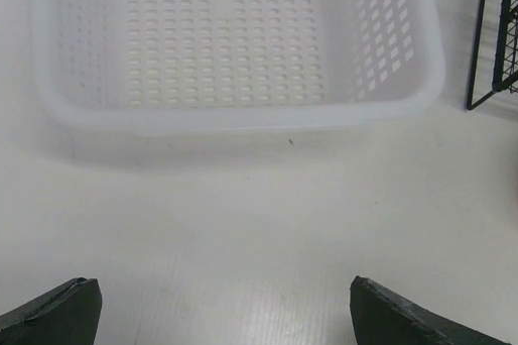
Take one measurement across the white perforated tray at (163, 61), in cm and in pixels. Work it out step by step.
True size ≈ 25.9 cm
Edge pixels: (35, 60), (442, 60)
Size in pixels = 442 - 35 = 407 px
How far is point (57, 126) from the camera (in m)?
0.366
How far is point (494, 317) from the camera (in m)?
0.362
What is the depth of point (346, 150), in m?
0.381
